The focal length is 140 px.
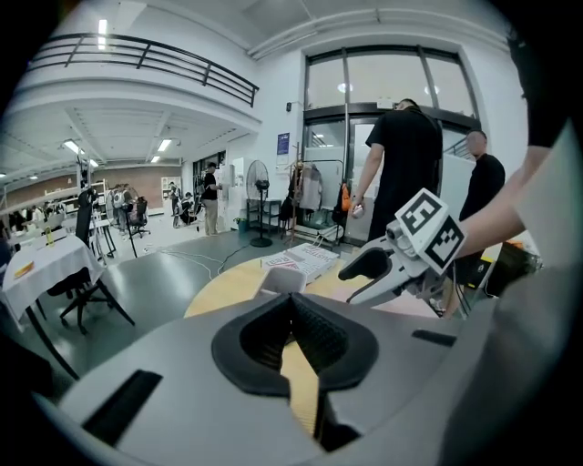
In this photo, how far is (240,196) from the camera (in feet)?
9.643

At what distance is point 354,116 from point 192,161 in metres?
5.984

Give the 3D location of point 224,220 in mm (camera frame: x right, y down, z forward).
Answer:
(-1757, -189, 3491)

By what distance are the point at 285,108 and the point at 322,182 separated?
184.5 centimetres

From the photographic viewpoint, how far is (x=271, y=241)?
8.266ft

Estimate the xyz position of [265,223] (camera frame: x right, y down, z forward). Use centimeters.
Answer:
(-55.2, -9.8, 310.1)

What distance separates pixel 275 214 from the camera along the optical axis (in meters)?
3.004

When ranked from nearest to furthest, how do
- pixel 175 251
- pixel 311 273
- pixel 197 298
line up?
pixel 197 298 < pixel 311 273 < pixel 175 251

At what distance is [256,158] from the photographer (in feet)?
10.157

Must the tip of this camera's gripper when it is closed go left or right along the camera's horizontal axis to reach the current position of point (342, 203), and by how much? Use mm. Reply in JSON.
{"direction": "right", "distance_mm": 855}

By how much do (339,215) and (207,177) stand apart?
286.2cm

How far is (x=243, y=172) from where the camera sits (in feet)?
9.676

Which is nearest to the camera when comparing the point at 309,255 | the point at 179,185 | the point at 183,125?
the point at 309,255

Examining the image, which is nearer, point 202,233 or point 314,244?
point 314,244

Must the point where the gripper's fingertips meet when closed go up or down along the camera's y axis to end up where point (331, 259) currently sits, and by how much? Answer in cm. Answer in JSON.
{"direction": "down", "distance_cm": 6.3}

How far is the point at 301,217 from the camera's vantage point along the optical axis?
131.48 inches

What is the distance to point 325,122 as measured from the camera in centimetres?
239.7

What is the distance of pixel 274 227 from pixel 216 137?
3.461 metres

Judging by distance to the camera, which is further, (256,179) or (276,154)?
(276,154)

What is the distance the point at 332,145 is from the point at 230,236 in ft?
9.384

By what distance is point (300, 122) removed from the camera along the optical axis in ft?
8.076

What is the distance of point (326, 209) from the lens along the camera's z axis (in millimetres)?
2895

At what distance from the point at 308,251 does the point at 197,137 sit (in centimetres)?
489.5

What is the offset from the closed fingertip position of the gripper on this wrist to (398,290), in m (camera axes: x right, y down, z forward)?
(0.141, 0.033, 0.038)

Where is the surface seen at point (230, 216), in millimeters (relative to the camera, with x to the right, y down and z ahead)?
(-1459, -287, 3243)

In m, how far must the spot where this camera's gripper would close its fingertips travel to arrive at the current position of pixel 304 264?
0.343

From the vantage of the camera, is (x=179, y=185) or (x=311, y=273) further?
(x=179, y=185)
